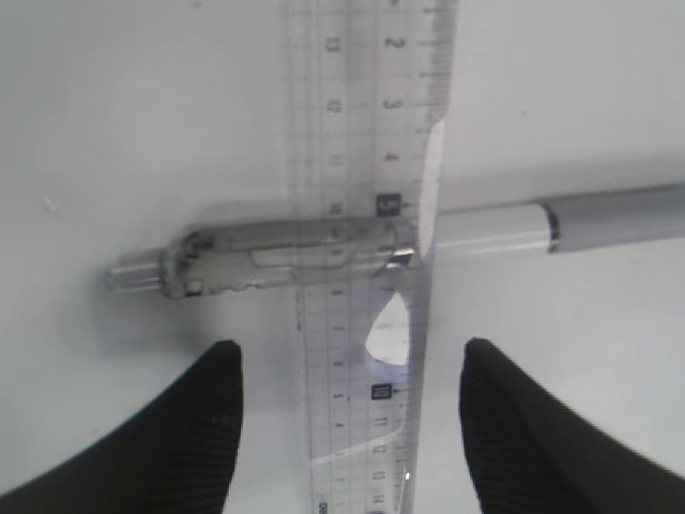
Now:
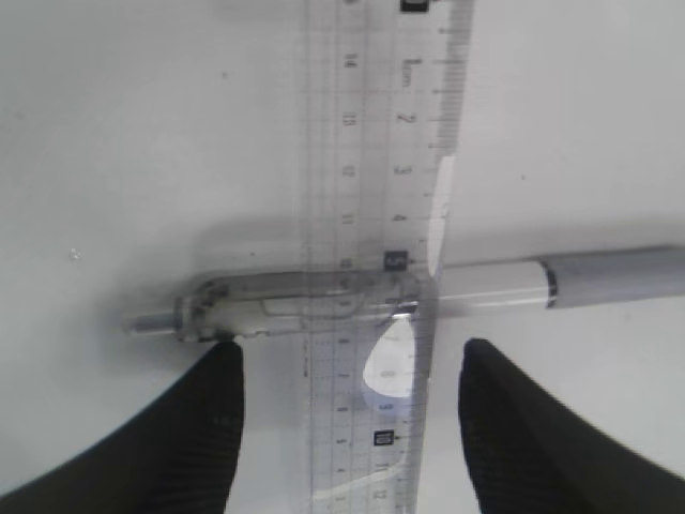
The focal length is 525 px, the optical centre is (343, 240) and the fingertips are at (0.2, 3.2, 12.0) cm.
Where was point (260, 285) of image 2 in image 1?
[247, 235]
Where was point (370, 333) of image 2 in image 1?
[364, 283]
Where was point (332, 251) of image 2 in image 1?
[320, 195]
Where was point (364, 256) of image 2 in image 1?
[355, 201]
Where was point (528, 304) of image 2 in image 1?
[529, 249]
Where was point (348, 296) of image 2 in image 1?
[339, 244]
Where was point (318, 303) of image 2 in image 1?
[308, 253]
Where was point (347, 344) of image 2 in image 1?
[340, 295]
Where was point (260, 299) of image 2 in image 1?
[248, 250]
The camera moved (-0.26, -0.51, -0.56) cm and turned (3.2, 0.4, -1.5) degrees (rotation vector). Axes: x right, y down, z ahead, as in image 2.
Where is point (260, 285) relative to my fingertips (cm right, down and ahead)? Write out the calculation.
Match in image 1: (247, 235)
Lens distortion: small
Without the rotation = (247, 235) rotated by (-3.2, -0.4, 1.5) degrees = (243, 262)
Shift in y = 262 - 285 = -23 px
Pixels from centre = 262 - 240 = 22 px
Depth = (focal length · move down - pixels from centre · move ahead) / shift = (525 · (-0.51) - 22 · (-0.56)) / (-23) = (-267.75 - (-12.32)) / (-23) = -255.43 / (-23) = 11.1 cm
Right of the camera = (x - centre x) · depth / focal length = (260 - 343) · 11.1 / 525 = -1.8 cm
Down from the camera = (y - centre y) · depth / focal length = (285 - 240) · 11.1 / 525 = 1.0 cm
Offset = (right, down, depth) - fingertips = (-1.8, 1.0, 11.1) - (0.2, 3.2, 12.0) = (-2.0, -2.2, -0.9) cm
Between the fingers? no
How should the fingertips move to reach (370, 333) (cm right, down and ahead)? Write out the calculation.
Match in image 1: (364, 283)
Lens distortion: small
Without the rotation = (364, 283) rotated by (-3.2, -0.4, 1.5) degrees = (359, 313)
Shift in y = 313 - 333 = -20 px
Pixels from centre = 313 - 240 = 73 px
Depth = (focal length · move down - pixels from centre · move ahead) / shift = (525 · (-0.51) - 73 · (-0.56)) / (-20) = (-267.75 - (-40.88)) / (-20) = -226.87 / (-20) = 11.3 cm
Right of the camera = (x - centre x) · depth / focal length = (370 - 343) · 11.3 / 525 = 0.6 cm
Down from the camera = (y - centre y) · depth / focal length = (333 - 240) · 11.3 / 525 = 2.0 cm
Offset = (right, down, depth) - fingertips = (0.6, 2.0, 11.3) - (0.2, 3.2, 12.0) = (0.4, -1.2, -0.7) cm
Between the fingers? maybe
